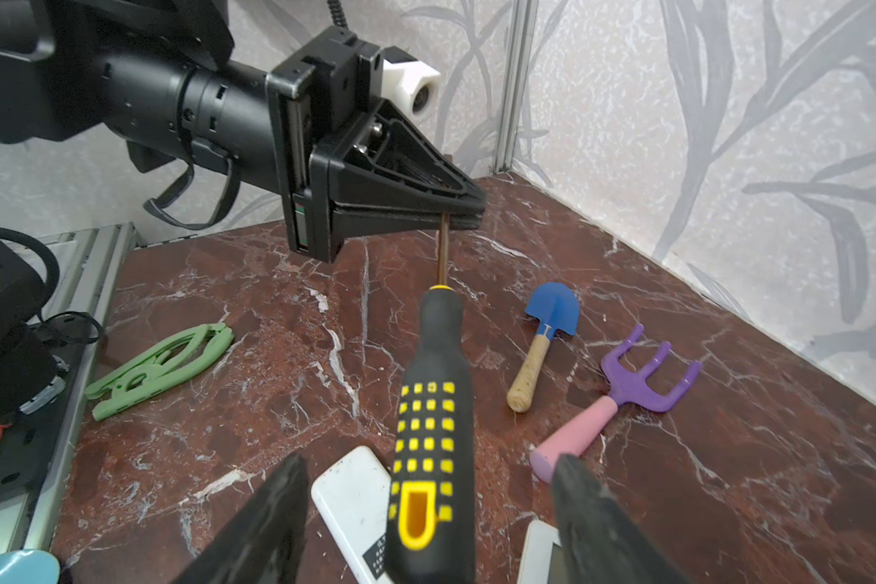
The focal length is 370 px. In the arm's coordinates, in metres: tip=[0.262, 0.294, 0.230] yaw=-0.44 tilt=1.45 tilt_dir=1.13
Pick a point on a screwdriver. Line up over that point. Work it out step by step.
Screwdriver: pixel (430, 530)
Going straight down, the gripper lands at: (421, 471)
Gap right in the image ≈ 0.001 m
Gap up in the image ≈ -0.017 m
Image right, in the arm's axes = (cos(yaw), sin(yaw)) = (cos(-0.44), sin(-0.44)) = (0.905, -0.426)
Image up, in the arm's axes = (-sin(yaw), cos(yaw)) = (0.426, 0.905)
Move = gap right · image right + gap up · image up = 0.001 · (0.905, -0.426) + (-0.017) · (0.426, 0.905) = (-0.006, -0.016) m
Goal = tip + move = (0.262, 0.294) + (-0.006, -0.016) = (0.256, 0.278) m
Distance to move = √((-0.006)² + (-0.016)²) = 0.017 m
Lined up to begin with (within 0.02 m)? 0.017 < 0.02, so yes
